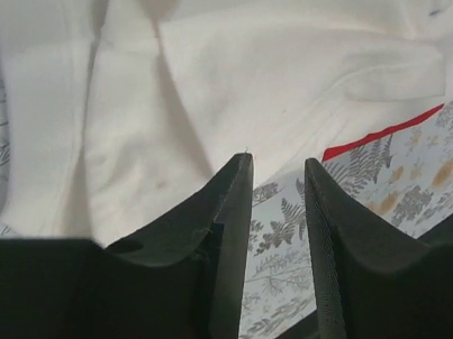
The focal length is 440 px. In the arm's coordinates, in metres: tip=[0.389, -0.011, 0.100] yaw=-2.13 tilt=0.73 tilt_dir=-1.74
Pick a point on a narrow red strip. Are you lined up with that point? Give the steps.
Narrow red strip: pixel (338, 149)
Going straight down, the gripper lands at: (170, 77)
Gap right in the picture ≈ 0.105 m
Gap up in the picture ≈ -0.091 m
Picture right, in the arm's axes = (cos(yaw), sin(yaw)) = (cos(-2.13), sin(-2.13)) = (-0.531, -0.848)
Picture up, in the arm's axes = (-sin(yaw), cos(yaw)) = (0.848, -0.531)
Move = gap right × picture right + gap up × picture up = 0.105 × (-0.531, -0.848) + (-0.091) × (0.848, -0.531) = (-0.133, -0.041) m
Goal = tip + move = (0.389, -0.011) + (-0.133, -0.041) = (0.256, -0.052) m
Distance to move = √((-0.133)² + (-0.041)²) = 0.139 m
Lined up (within 0.02 m)? 0.139 ≥ 0.02, so no
